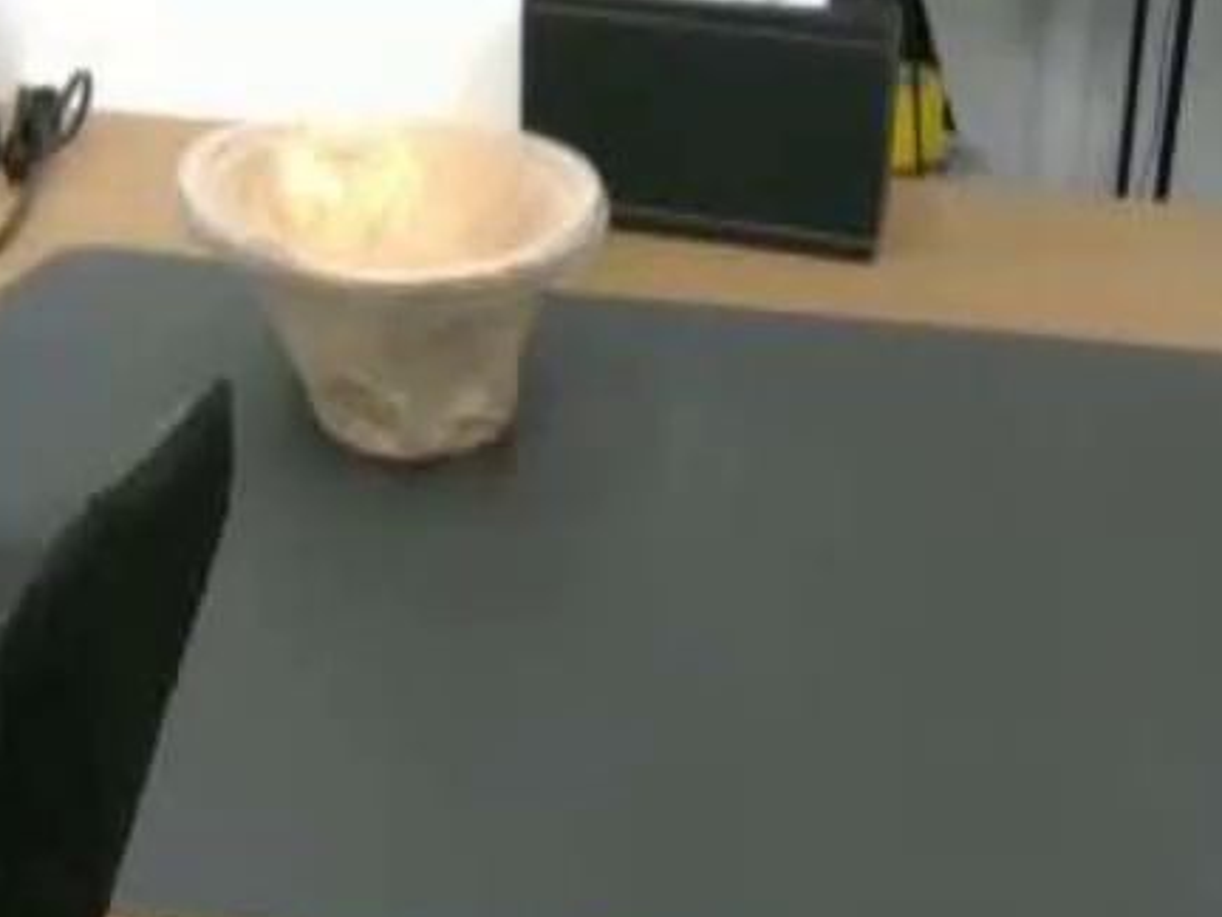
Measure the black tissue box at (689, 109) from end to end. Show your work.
True size ~ 19.6 cm
Endpoints: (524, 93), (892, 130)
Size in pixels = sqrt((892 - 524)**2 + (130 - 93)**2) = 370 px
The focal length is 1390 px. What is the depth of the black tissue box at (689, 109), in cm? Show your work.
Depth = focal length * true size / size in pixels = 1390 * 19.6 / 370 = 73.6 cm
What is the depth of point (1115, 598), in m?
0.446
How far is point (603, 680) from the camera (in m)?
0.394
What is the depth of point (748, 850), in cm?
34.1
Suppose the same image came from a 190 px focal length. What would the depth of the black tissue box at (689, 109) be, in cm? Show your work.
Depth = focal length * true size / size in pixels = 190 * 19.6 / 370 = 10.1 cm
